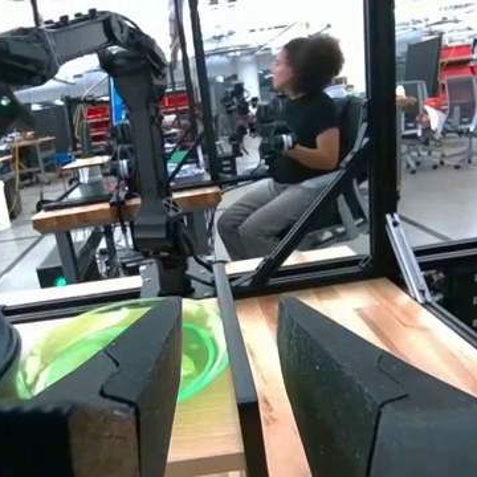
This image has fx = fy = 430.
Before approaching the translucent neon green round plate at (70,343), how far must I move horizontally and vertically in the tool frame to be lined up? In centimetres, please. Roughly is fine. You'd move 12 cm to the left and 15 cm down.
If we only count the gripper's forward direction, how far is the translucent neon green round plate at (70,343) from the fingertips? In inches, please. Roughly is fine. Something like 9 in.
